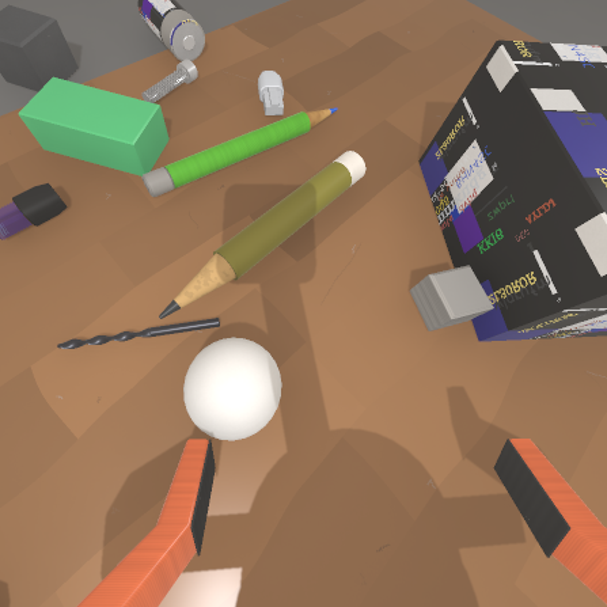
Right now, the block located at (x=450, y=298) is 7.8 centimetres from the gripper tips.
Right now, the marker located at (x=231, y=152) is 15.8 centimetres from the gripper tips.
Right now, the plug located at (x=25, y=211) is 17.8 centimetres from the gripper tips.
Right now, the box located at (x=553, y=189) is 11.8 centimetres from the gripper tips.
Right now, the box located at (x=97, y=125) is 18.8 centimetres from the gripper tips.
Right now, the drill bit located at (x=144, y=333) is 9.8 centimetres from the gripper tips.
